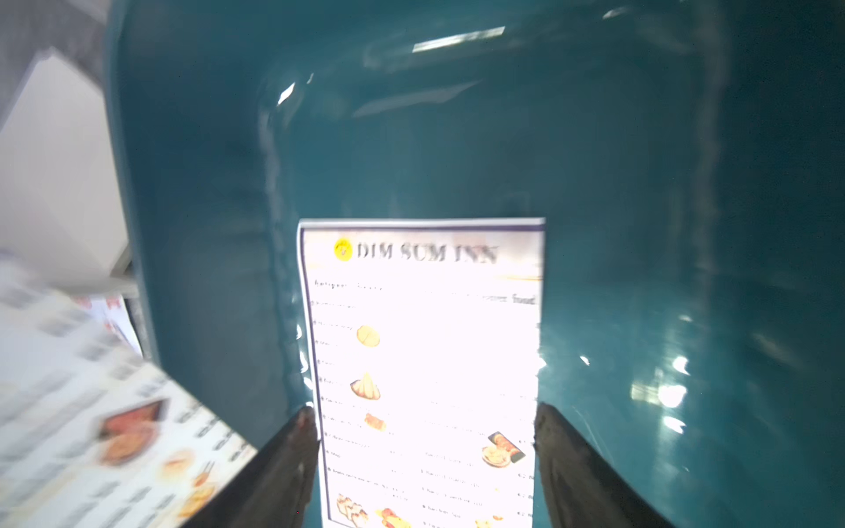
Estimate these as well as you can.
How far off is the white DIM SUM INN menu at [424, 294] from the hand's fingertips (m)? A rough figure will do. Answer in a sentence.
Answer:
Measured from the fingertips, the white DIM SUM INN menu at [424, 294] is 0.07 meters away.
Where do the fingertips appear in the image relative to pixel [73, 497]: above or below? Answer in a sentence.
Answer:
In the image, the fingertips are above pixel [73, 497].
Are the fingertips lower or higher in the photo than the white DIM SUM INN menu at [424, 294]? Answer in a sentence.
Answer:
In the photo, the fingertips appear lower than the white DIM SUM INN menu at [424, 294].
